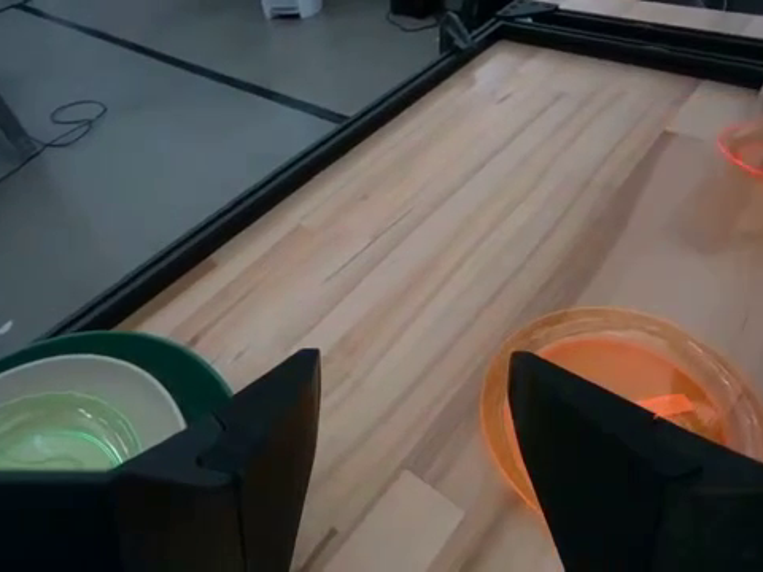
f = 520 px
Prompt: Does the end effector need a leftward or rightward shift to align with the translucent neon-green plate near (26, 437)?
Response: Left.

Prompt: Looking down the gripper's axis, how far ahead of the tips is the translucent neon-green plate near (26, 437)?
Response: Around 14.5 cm.

